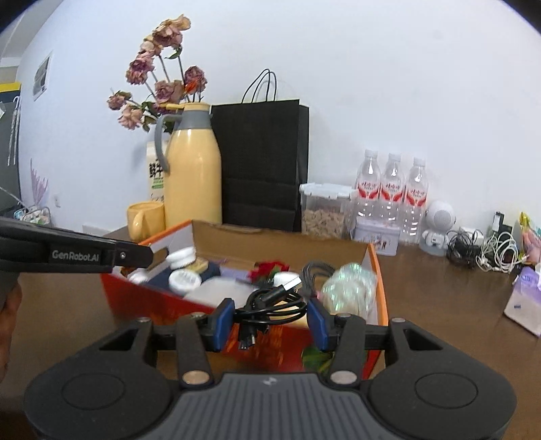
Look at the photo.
The photo places point (232, 173) at a depth of 62.0 cm.
From the lens, point (348, 160) is about 61.0 cm away.
Point (109, 91) lies at roughly 79.5 cm from the camera.
Out of point (217, 86) and point (147, 229), closest to the camera is point (147, 229).
